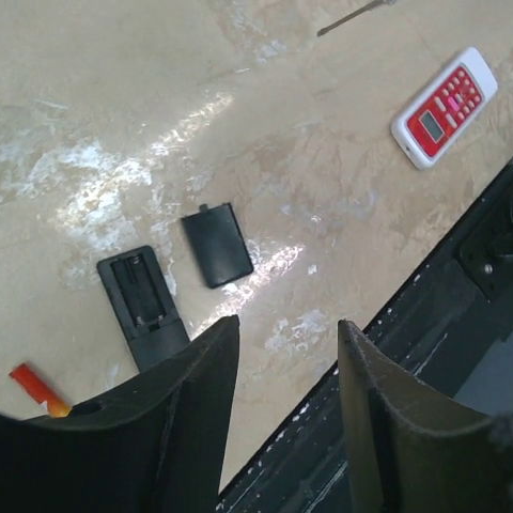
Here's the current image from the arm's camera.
In relation to the black remote, is the small flat black cover plate at pixel 219,246 right or left in the image?
Answer:
right
Is the small flat black cover plate at pixel 219,246 narrow enough for a parallel gripper with a 0.02 meters stroke? Answer yes or no.
Answer:
No.
